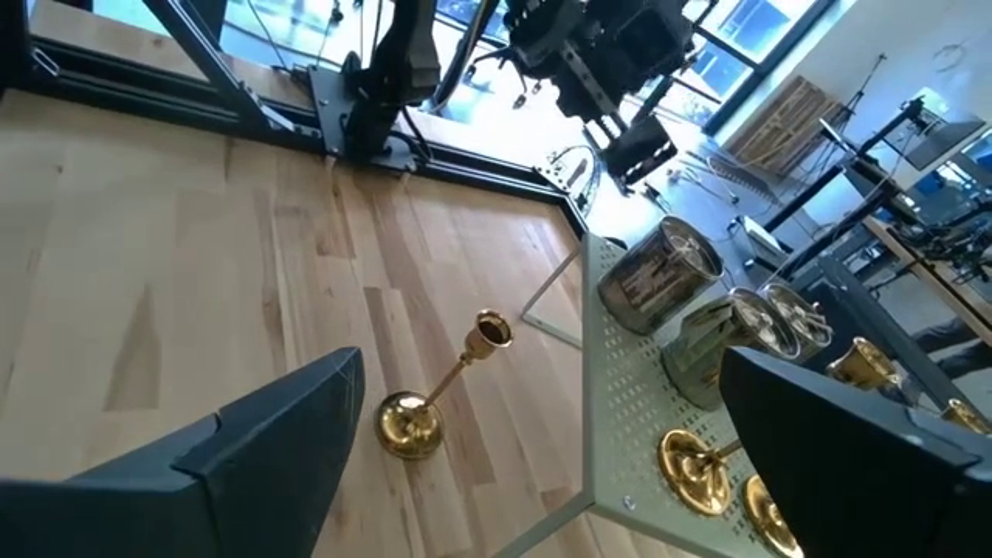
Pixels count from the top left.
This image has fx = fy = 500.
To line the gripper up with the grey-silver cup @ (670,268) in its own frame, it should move 13.1 cm to the right and 8.8 cm down.
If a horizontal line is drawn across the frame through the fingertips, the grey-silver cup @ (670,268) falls above it.
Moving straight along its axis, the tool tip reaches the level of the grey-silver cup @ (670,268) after 31.4 cm.
